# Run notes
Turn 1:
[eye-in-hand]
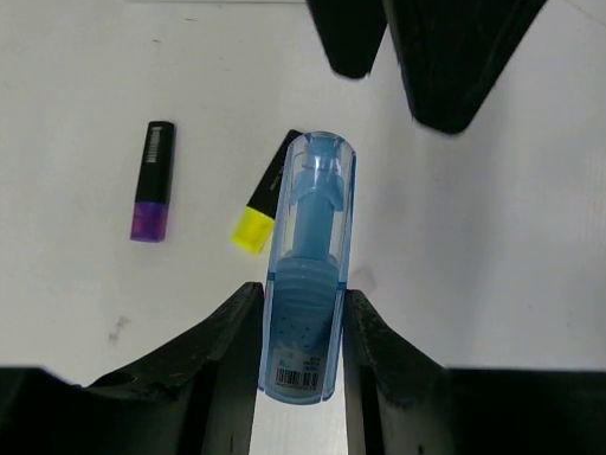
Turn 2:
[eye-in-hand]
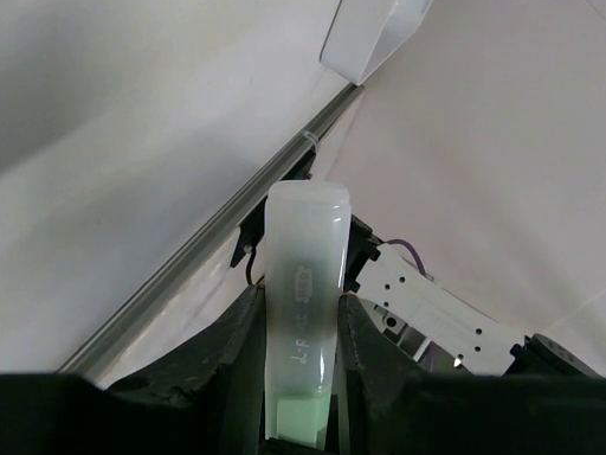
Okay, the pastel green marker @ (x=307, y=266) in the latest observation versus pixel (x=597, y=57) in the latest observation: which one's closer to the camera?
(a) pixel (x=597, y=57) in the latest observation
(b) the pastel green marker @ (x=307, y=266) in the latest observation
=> (b) the pastel green marker @ (x=307, y=266) in the latest observation
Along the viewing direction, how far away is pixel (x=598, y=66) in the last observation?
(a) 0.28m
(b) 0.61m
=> (b) 0.61m
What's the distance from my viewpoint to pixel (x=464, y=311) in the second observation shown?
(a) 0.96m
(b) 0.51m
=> (b) 0.51m
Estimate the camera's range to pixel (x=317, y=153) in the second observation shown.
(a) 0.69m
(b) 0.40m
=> (a) 0.69m
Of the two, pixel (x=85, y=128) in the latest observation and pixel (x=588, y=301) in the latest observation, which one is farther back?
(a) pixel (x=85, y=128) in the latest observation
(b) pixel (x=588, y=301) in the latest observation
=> (b) pixel (x=588, y=301) in the latest observation
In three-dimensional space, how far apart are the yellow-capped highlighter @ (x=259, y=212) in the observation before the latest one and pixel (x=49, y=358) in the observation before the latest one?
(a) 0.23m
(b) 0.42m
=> (a) 0.23m
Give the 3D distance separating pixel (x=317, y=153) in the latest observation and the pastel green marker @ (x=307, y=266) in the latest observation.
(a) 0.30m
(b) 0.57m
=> (b) 0.57m
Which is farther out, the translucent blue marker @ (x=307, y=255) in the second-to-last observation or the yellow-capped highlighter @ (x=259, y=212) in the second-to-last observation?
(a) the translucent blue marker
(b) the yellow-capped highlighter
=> (b) the yellow-capped highlighter
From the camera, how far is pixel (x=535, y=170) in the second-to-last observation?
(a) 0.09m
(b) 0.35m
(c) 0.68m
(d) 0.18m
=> (b) 0.35m
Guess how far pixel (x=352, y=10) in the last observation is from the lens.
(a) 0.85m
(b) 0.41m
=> (b) 0.41m
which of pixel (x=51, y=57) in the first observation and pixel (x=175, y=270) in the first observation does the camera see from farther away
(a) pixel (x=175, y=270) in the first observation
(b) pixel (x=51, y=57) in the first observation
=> (b) pixel (x=51, y=57) in the first observation
